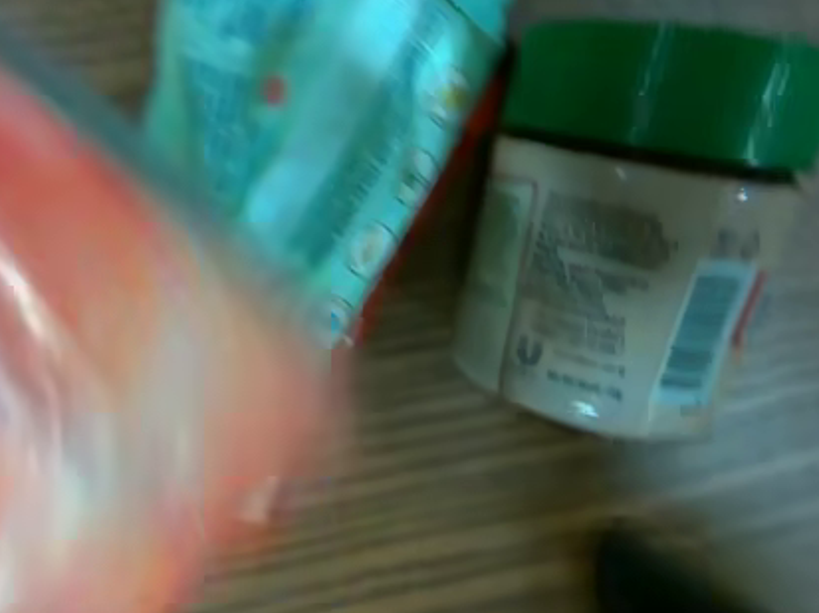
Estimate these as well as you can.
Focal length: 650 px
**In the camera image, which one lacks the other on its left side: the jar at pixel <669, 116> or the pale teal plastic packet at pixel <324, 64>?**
the pale teal plastic packet

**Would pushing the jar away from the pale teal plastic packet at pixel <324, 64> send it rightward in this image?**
yes

